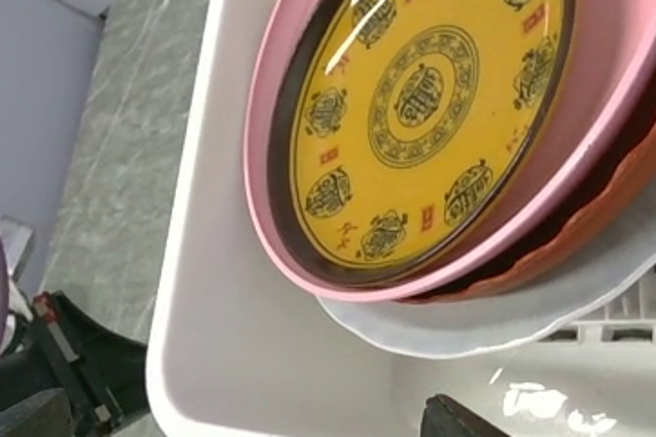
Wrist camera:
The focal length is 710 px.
How far is the yellow patterned plate at (423,78) in front of your fingers, counting only the gripper's forward direction? Use a full sentence.
The fingertips would draw level with the yellow patterned plate at (423,78) after a forward move of 16.1 cm.

How far is the white plate at (479,325) from the end of the gripper fingers? Use a full sentence.
The distance from the fingertips to the white plate at (479,325) is 12.0 cm.

In order to align with the yellow patterned plate at (423,78), should the arm translate left or right? Use a full sentence.
Aligning the TCP with the yellow patterned plate at (423,78) requires a shift to the right.

